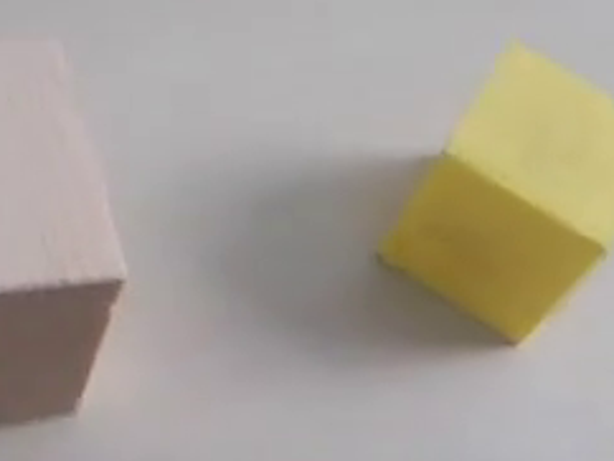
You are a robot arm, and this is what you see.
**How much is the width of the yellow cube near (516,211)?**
Somewhere near 59 mm.

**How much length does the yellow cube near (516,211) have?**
84 mm.

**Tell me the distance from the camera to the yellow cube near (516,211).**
400 mm.

